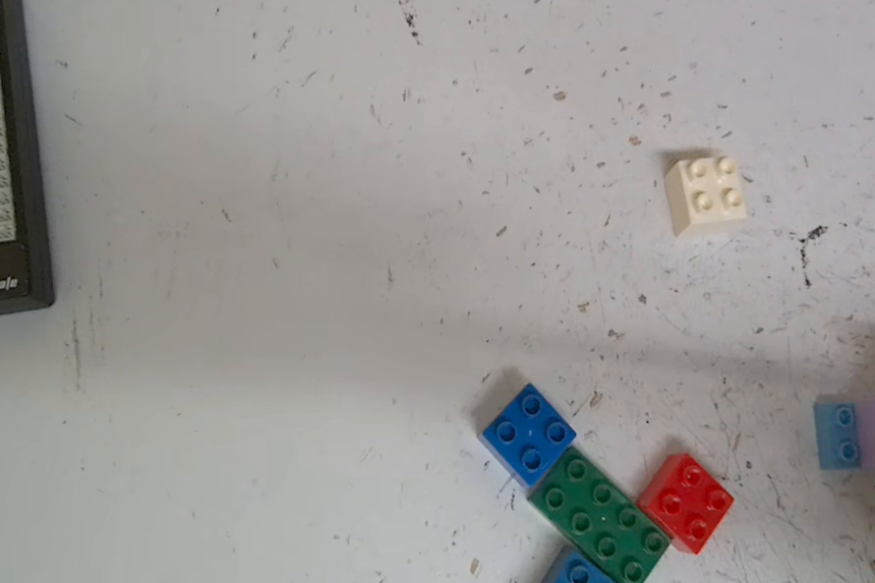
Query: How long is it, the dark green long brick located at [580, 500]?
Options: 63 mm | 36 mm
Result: 63 mm
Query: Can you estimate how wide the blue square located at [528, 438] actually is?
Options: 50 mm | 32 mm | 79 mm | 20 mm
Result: 32 mm
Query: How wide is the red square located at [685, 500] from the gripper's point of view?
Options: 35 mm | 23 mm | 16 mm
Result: 35 mm
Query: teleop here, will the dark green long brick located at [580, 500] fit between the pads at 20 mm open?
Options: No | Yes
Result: No
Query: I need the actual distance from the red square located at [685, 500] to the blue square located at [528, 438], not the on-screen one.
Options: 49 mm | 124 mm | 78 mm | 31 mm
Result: 78 mm
